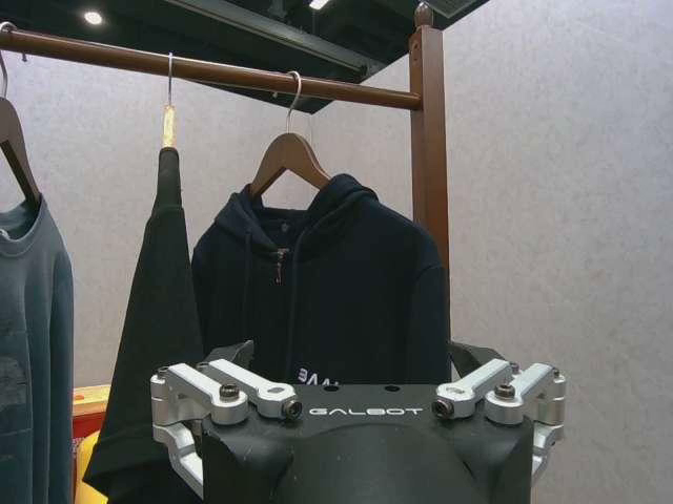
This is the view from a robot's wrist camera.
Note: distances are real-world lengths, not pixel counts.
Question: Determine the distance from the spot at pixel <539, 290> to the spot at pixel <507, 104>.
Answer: It comes to 0.650 meters.

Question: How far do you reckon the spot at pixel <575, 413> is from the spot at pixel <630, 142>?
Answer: roughly 0.781 meters

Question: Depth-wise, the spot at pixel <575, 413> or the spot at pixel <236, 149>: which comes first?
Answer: Going with the spot at pixel <575, 413>.

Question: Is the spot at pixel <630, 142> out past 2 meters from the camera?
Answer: nope

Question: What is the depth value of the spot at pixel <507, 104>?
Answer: The depth is 1.272 meters.

